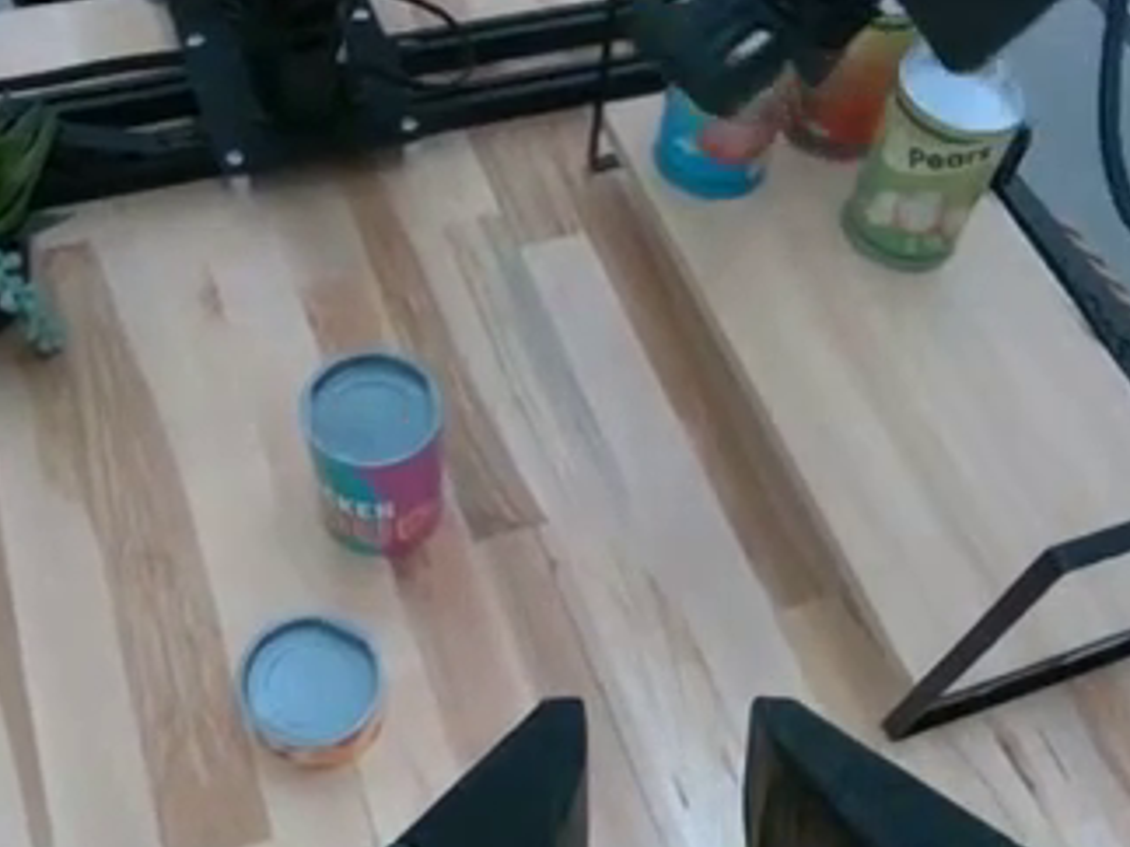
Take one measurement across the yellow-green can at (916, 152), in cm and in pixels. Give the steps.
True size ≈ 6.3 cm
Edges: (876, 137), (990, 181)
Apparent size = √((990 - 876)² + (181 - 137)²) = 122 px
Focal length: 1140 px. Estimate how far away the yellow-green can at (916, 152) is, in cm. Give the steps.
Depth = focal length × true size / apparent size = 1140 × 6.3 / 122 = 58.9 cm
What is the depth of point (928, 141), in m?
0.569
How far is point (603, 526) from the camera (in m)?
0.596
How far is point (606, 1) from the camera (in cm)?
77.4
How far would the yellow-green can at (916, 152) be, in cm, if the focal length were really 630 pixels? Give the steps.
Depth = focal length × true size / apparent size = 630 × 6.3 / 122 = 32.5 cm
